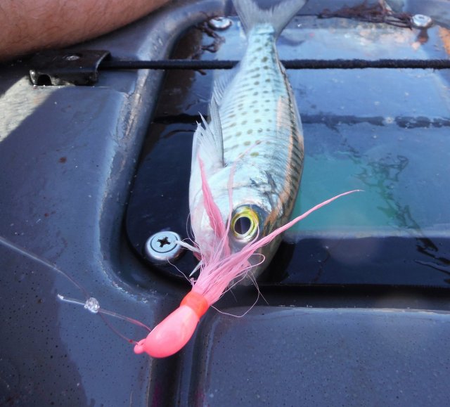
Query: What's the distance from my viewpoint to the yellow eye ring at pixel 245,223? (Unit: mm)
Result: Around 195 mm
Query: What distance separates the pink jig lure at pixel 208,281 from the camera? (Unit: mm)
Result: Around 176 mm
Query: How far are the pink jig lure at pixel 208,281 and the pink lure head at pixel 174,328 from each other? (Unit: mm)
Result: Around 22 mm
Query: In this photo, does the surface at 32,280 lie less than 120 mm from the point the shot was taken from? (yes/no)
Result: No
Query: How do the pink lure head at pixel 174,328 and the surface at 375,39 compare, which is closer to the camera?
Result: The pink lure head at pixel 174,328
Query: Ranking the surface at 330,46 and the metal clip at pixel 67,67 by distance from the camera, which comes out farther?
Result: The surface at 330,46
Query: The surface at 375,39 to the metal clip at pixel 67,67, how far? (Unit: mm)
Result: Around 191 mm
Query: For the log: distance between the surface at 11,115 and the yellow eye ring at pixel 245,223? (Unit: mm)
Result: Around 122 mm
